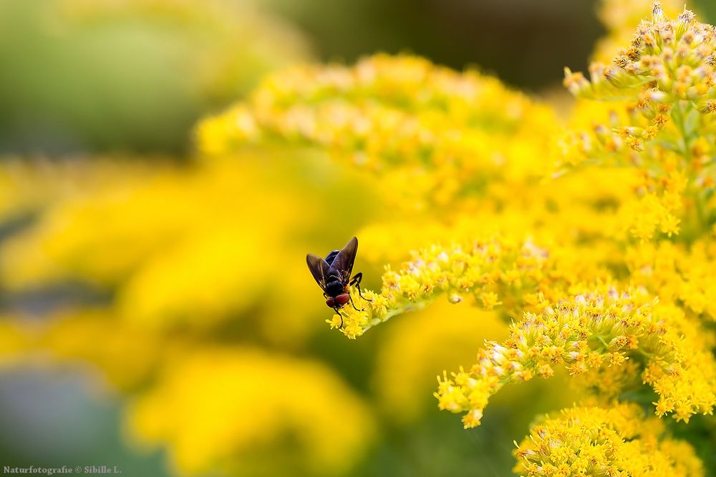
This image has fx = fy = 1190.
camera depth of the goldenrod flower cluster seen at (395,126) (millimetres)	168
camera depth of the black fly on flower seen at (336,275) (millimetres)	146
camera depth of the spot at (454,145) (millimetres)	165
